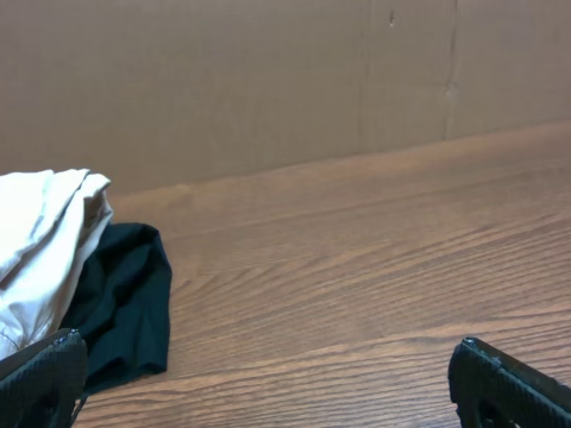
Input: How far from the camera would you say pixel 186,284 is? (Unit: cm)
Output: 38.7cm
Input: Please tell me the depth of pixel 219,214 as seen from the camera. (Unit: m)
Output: 0.506m
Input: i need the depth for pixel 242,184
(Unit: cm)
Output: 57.5cm
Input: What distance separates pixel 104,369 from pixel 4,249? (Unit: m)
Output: 0.114m
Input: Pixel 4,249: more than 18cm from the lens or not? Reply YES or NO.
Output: YES
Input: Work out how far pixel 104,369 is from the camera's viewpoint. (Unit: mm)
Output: 286mm
